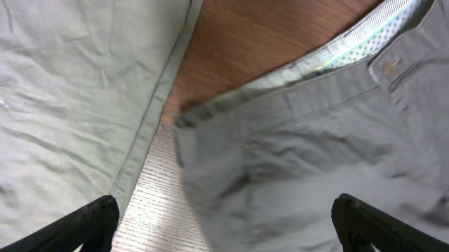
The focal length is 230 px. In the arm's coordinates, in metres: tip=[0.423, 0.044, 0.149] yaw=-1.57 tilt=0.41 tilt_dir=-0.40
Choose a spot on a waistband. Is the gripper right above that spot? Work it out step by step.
Waistband: pixel (209, 132)
Spot straight below the gripper: (201, 144)
Error right in the picture ≈ 0.008 m
Error up in the picture ≈ 0.013 m
Picture right, in the arm's axes = (cos(yaw), sin(yaw)) = (cos(-1.57), sin(-1.57)) = (0.001, -1.000)
Picture up, in the arm's axes = (-sin(yaw), cos(yaw)) = (1.000, 0.001)
Move = error right × picture right + error up × picture up = 0.008 × (0.001, -1.000) + 0.013 × (1.000, 0.001) = (0.013, -0.008) m
Target = tip + move = (0.423, 0.044) + (0.013, -0.008) = (0.436, 0.036) m
Length of the move = √(0.013² + (-0.008)²) = 0.015 m
Lined up (within 0.02 m)? 0.015 < 0.02, so yes
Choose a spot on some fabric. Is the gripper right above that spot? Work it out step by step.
Fabric: pixel (86, 49)
Spot straight below the gripper: (201, 144)
Error right in the picture ≈ -0.110 m
Error up in the picture ≈ 0.094 m
Picture right, in the arm's axes = (cos(yaw), sin(yaw)) = (cos(-1.57), sin(-1.57)) = (0.001, -1.000)
Picture up, in the arm's axes = (-sin(yaw), cos(yaw)) = (1.000, 0.001)
Move = error right × picture right + error up × picture up = -0.110 × (0.001, -1.000) + 0.094 × (1.000, 0.001) = (0.094, 0.110) m
Target = tip + move = (0.423, 0.044) + (0.094, 0.110) = (0.517, 0.154) m
Length of the move = √(0.094² + 0.110²) = 0.145 m
Lined up (within 0.02 m)? 0.145 ≥ 0.02, so no
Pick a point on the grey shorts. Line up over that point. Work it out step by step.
Grey shorts: pixel (292, 143)
Spot straight below the gripper: (201, 144)
Error right in the picture ≈ 0.105 m
Error up in the picture ≈ 0.000 m
Picture right, in the arm's axes = (cos(yaw), sin(yaw)) = (cos(-1.57), sin(-1.57)) = (0.001, -1.000)
Picture up, in the arm's axes = (-sin(yaw), cos(yaw)) = (1.000, 0.001)
Move = error right × picture right + error up × picture up = 0.105 × (0.001, -1.000) + 0.000 × (1.000, 0.001) = (0.000, -0.105) m
Target = tip + move = (0.423, 0.044) + (0.000, -0.105) = (0.423, -0.061) m
Length of the move = √(0.000² + (-0.105)²) = 0.105 m
Already lined up (within 0.02 m)? 0.105 ≥ 0.02, so no
